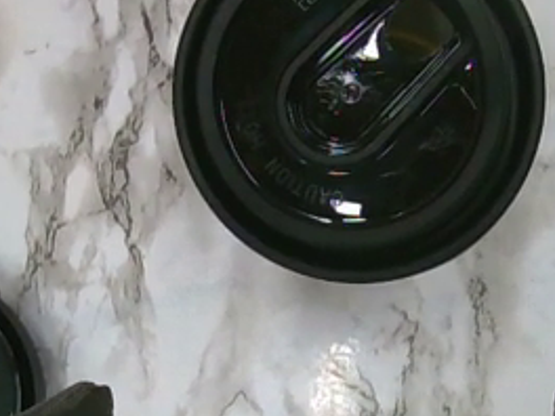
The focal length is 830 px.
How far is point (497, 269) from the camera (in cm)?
29.2
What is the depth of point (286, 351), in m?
0.303
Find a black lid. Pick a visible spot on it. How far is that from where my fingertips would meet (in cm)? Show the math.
Where the fingertips would meet: at (329, 408), depth ≈ 14.9 cm
Black lid: at (356, 93), depth ≈ 18.6 cm
Ahead = object depth − fingertip depth = 18.6 − 14.9 = 3.7 cm
Right of the fingertips ≈ 0.4 cm
Down from the fingertips ≈ -6.6 cm
Straight-line distance = √(ahead² + right² + down²) = √(3.7² + 0.4² + (-6.6)²) = 7.6 cm
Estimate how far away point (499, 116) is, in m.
0.186
